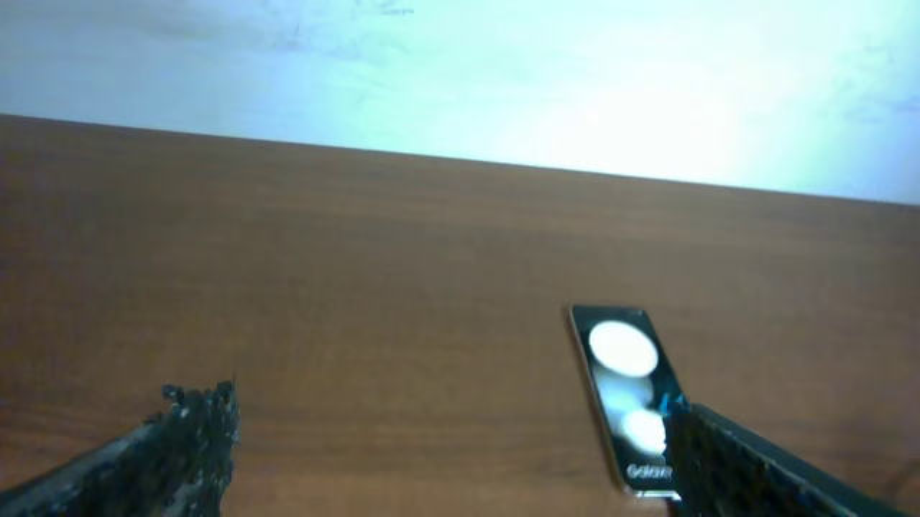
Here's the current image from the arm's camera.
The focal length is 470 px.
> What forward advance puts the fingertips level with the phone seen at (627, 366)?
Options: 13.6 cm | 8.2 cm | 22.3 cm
22.3 cm
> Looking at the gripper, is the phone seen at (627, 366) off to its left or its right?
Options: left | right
right
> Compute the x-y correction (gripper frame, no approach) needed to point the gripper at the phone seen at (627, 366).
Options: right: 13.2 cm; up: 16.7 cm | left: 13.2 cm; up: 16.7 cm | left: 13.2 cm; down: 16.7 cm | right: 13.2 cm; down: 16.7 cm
right: 13.2 cm; down: 16.7 cm
